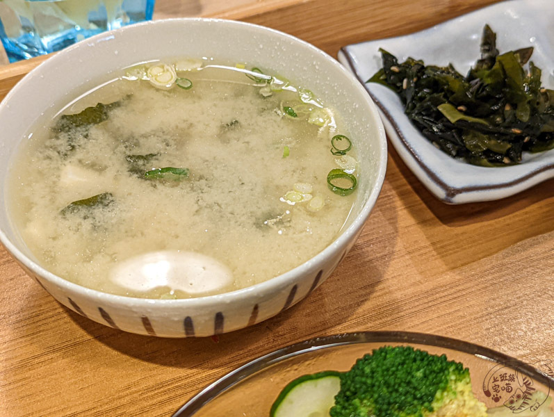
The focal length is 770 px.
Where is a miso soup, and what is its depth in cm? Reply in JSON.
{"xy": [183, 181], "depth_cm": 23.9}
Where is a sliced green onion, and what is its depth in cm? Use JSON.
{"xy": [167, 174], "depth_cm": 24.0}
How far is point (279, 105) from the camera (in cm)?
26.7
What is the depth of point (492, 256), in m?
0.258
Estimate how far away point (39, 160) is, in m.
0.240
